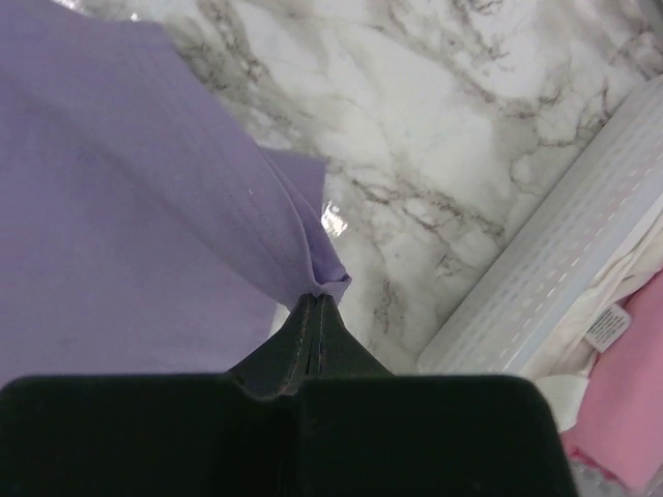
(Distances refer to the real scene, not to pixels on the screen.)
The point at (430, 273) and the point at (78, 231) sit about 22.5 cm from each other.
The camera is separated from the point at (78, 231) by 21.3 cm.
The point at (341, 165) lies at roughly 26.2 cm from the camera.
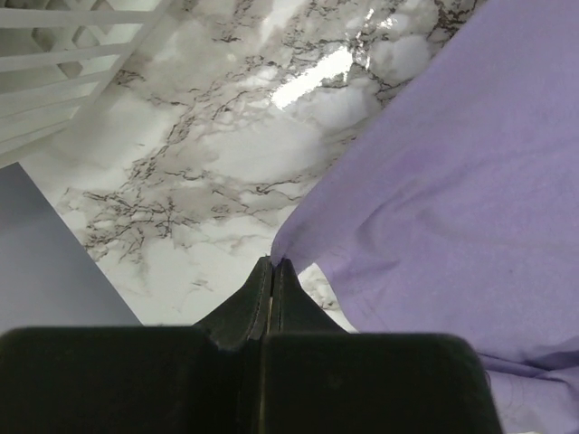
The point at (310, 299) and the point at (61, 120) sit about 20.1 cm from each other.
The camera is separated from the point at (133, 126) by 24.5 cm.
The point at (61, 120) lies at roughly 21.2 cm from the camera.
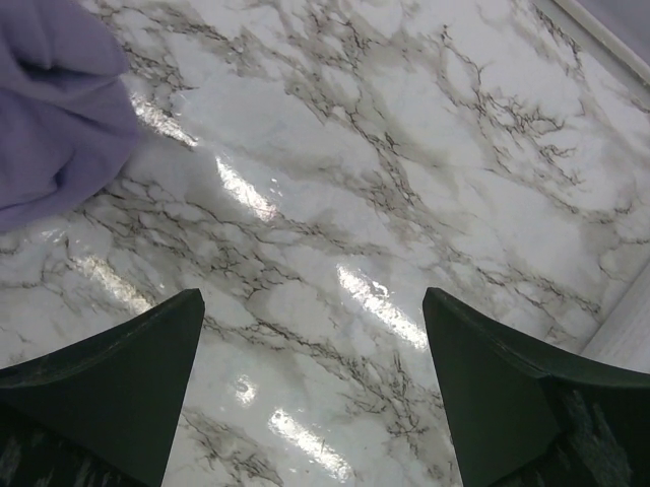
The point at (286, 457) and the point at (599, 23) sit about 50.7 cm from each other.
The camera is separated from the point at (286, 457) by 35.0 cm.
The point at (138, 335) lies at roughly 10.1 cm from the camera.
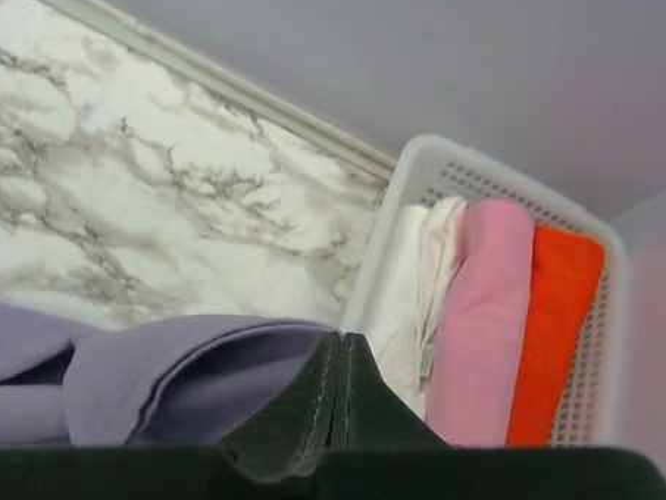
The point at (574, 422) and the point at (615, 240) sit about 19.3 cm from each other.
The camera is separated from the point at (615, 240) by 58.1 cm.
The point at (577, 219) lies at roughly 58.1 cm from the camera.
